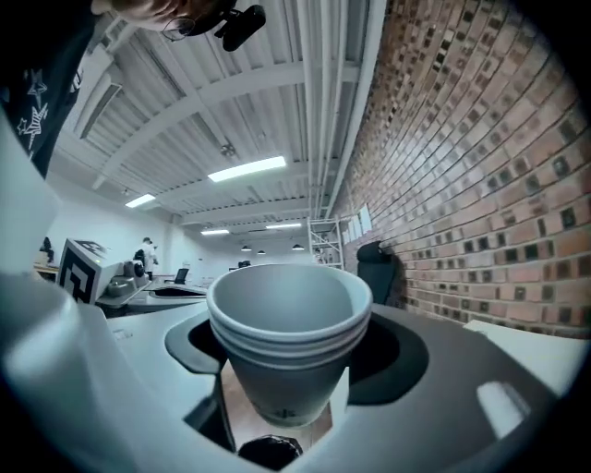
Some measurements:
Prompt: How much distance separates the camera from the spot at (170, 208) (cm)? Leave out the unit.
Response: 341.8

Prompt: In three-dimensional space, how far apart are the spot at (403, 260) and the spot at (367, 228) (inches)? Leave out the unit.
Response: 24.1

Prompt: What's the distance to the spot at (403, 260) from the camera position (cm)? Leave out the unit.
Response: 77.8

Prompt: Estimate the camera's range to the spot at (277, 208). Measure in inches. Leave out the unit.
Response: 149.0

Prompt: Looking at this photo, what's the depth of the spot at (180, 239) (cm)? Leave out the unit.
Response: 399.8

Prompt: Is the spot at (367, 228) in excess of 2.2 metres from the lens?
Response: no

